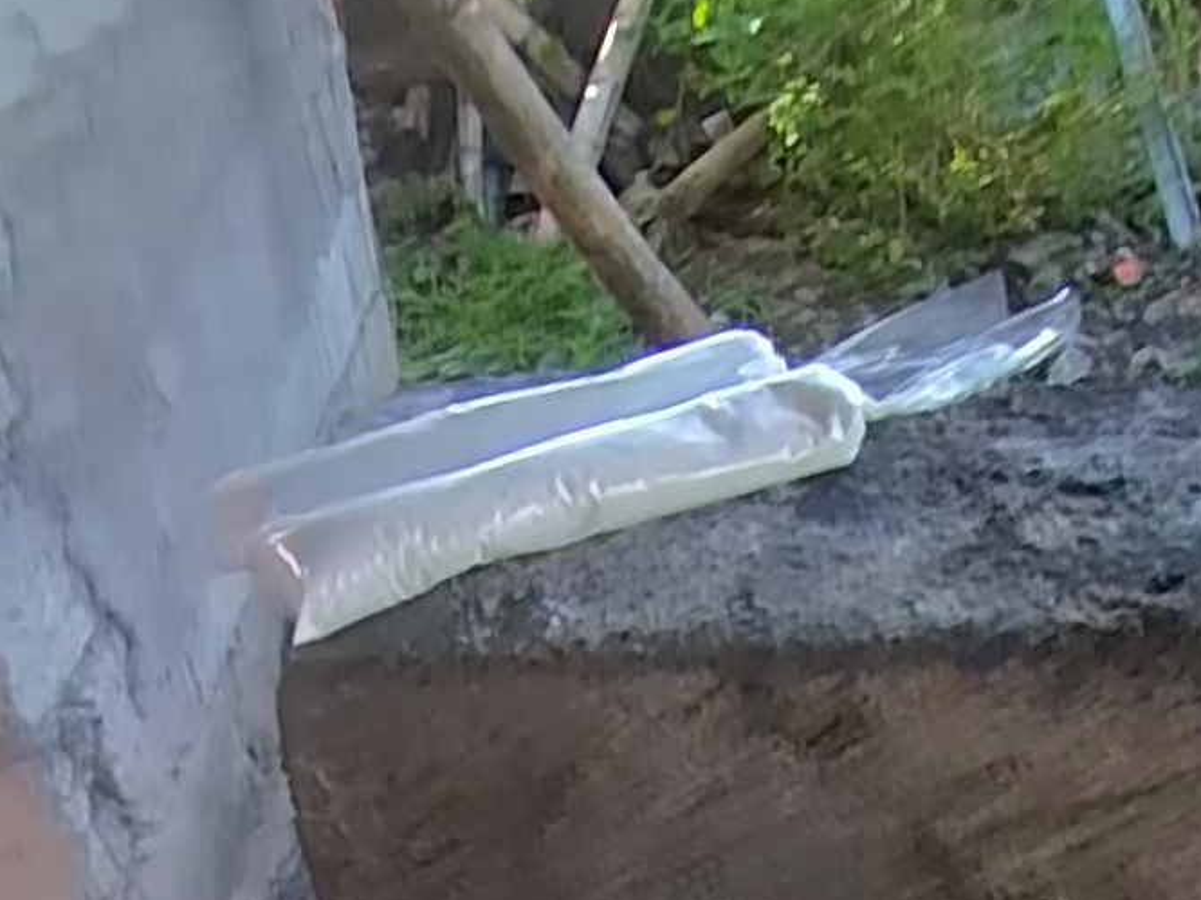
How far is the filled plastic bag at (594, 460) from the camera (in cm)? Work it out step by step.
Edge pixels: (245, 564), (1072, 292)
True span ≈ 20.5 cm
Span in the image = √((1072 - 245)² + (564 - 292)²) = 871 px
Focal length ≈ 1360 px
Depth = focal length · true span / span in the image = 1360 · 20.5 / 871 = 32.0 cm
